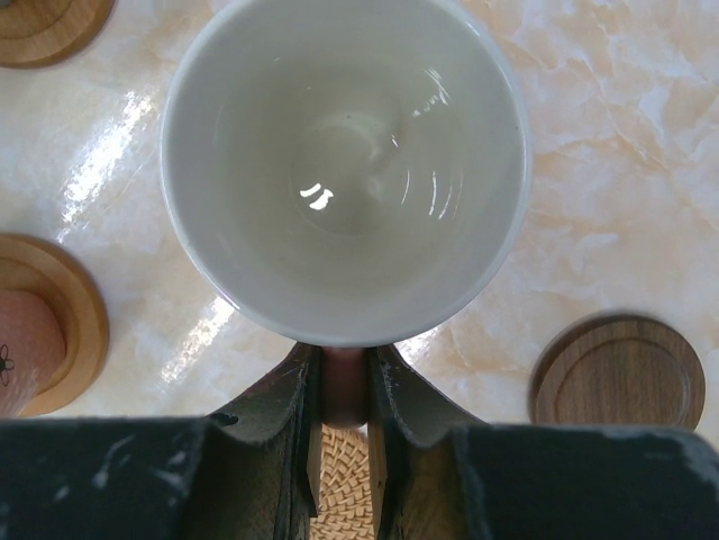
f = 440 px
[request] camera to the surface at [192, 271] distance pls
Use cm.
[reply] Roughly 21 cm.
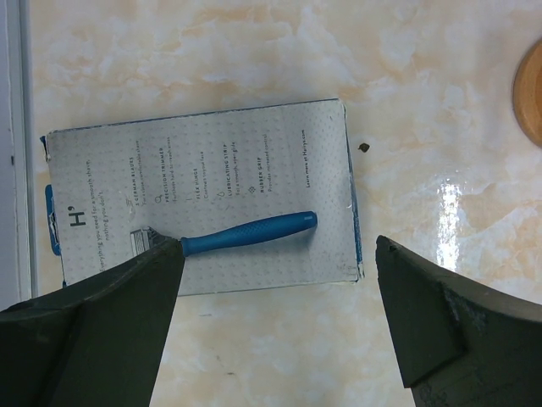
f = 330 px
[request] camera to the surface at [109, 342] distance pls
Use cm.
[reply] Roughly 9 cm.
